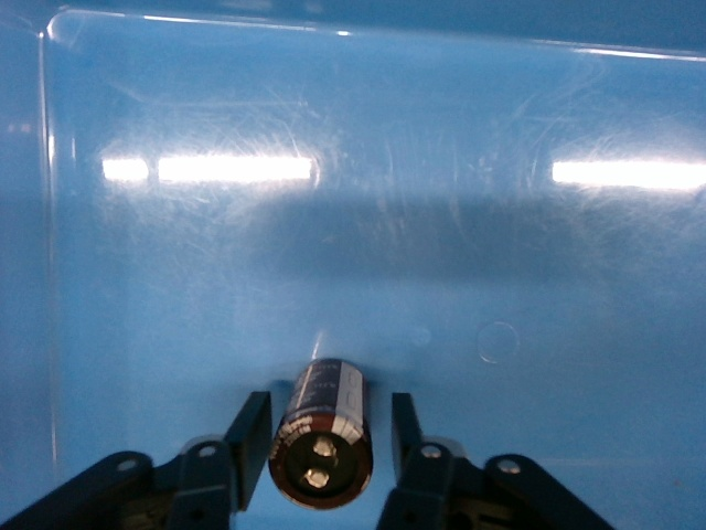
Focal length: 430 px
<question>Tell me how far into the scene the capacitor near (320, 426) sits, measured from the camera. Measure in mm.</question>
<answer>124</answer>
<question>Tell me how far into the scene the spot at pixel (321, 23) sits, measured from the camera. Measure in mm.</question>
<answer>146</answer>
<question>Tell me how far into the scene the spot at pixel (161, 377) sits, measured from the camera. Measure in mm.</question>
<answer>166</answer>
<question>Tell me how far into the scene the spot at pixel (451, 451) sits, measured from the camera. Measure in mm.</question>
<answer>118</answer>
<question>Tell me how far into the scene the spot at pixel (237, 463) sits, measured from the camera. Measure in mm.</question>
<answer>121</answer>
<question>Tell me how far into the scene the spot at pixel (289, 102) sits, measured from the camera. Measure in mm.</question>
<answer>151</answer>
